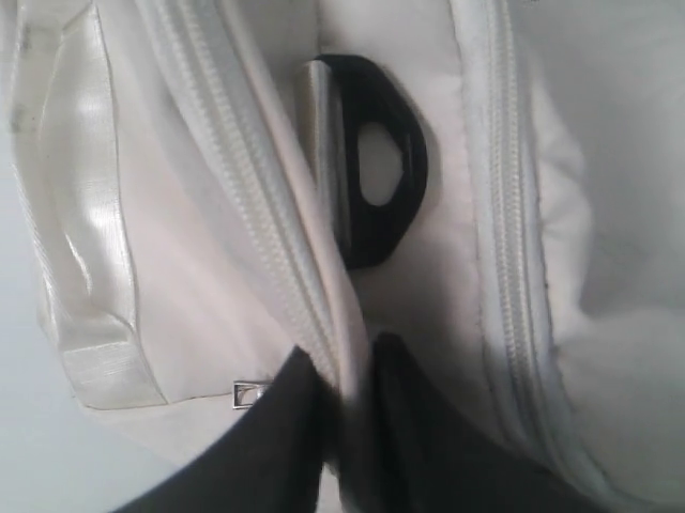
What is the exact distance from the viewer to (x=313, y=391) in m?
0.091

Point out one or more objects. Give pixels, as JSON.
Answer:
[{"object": "black D-ring", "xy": [381, 175]}]

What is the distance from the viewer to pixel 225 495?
6.2cm

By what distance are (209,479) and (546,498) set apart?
40mm

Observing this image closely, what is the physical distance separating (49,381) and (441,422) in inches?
8.54

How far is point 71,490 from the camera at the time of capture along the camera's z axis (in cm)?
23.0

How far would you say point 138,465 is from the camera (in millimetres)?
238

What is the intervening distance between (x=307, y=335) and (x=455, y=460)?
3.6 cm

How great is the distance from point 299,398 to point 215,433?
116 millimetres

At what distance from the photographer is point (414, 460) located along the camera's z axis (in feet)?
0.231

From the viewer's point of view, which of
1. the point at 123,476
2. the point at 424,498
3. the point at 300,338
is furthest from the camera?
the point at 123,476

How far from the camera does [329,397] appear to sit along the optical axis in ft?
0.318

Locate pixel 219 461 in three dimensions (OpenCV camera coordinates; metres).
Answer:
(-0.016, 0.030, 0.070)

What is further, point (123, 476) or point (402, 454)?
point (123, 476)

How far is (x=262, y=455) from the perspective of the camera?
0.071m

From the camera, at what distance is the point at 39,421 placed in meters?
0.233

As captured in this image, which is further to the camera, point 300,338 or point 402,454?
point 300,338

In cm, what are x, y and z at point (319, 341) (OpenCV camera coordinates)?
(-0.4, 2.0, 9.7)
